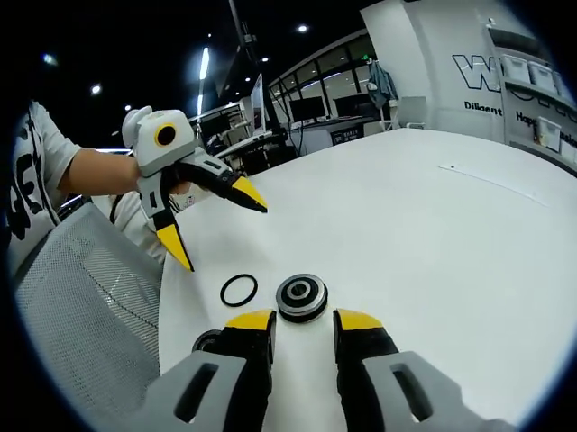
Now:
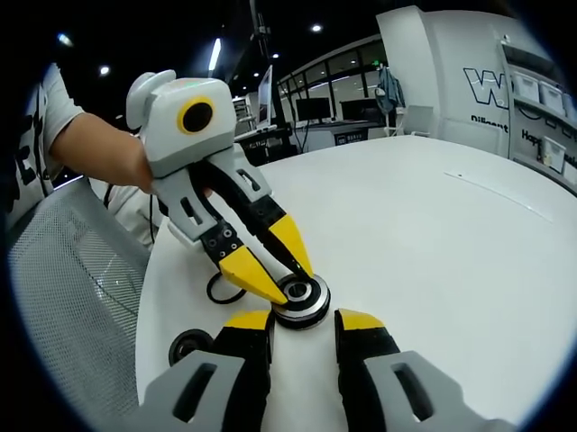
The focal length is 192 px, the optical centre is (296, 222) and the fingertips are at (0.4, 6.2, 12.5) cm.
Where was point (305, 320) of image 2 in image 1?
[305, 314]
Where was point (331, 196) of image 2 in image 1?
[327, 199]
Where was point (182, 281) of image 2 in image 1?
[198, 287]
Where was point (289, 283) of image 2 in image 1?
[292, 284]
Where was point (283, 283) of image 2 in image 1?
[287, 284]
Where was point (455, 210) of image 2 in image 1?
[448, 203]
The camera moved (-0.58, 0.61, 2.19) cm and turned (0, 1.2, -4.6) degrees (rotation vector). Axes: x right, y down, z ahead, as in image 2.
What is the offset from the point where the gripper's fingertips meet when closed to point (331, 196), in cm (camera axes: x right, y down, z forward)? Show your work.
In image 1: (327, 199)
Lens distortion: small
Without the rotation = (327, 199) rotated by (0, -1.2, 4.6) degrees = (325, 201)
Disparity in x = 325 - 331 = -6 px, too small to triangulate
Depth ~ 30.2 cm
Right of the camera = (x - centre x) * depth / focal length = (331 - 296) * 30.2 / 192 = 5.5 cm
Down from the camera = (y - centre y) * depth / focal length = (196 - 222) * 30.2 / 192 = -4.1 cm
Offset = (right, down, depth) - fingertips = (5.5, -4.1, 30.2) - (0.4, 6.2, 12.5) = (5.1, -10.3, 17.7) cm
Between the fingers? no
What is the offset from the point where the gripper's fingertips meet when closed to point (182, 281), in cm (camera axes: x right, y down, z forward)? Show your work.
In image 1: (198, 287)
Lens distortion: too large to triangulate
Depth ~ 18.1 cm
Right of the camera ~ -12.9 cm
Down from the camera ~ 6.6 cm
Offset = (right, down, depth) - fingertips = (-12.9, 6.6, 18.1) - (0.4, 6.2, 12.5) = (-13.3, 0.4, 5.6) cm
Between the fingers? no
